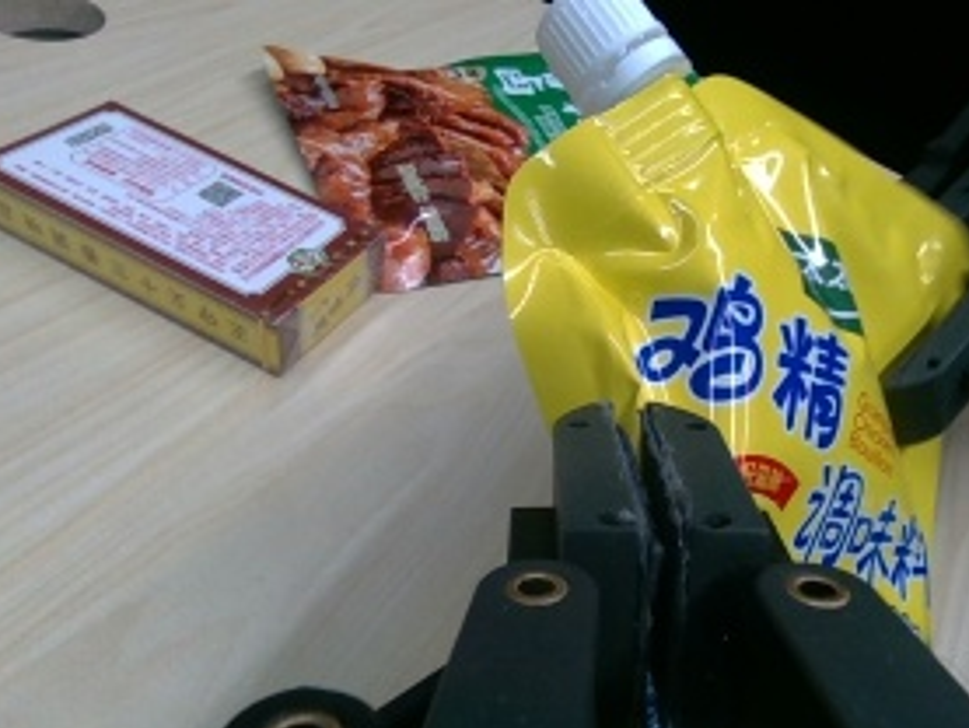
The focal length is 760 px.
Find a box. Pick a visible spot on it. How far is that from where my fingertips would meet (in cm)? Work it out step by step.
Where the fingertips would meet: at (628, 470), depth ≈ 11.4 cm
Box: at (201, 236), depth ≈ 24.3 cm
Ahead = object depth - fingertip depth = 24.3 - 11.4 = 12.9 cm
Right of the fingertips ≈ -12.6 cm
Down from the fingertips ≈ -6.7 cm
Total distance = √(ahead² + right² + down²) = √(12.9² + (-12.6)² + (-6.7)²) = 19.2 cm
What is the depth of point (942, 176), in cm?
22.8
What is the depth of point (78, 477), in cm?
20.6
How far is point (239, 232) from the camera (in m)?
0.248
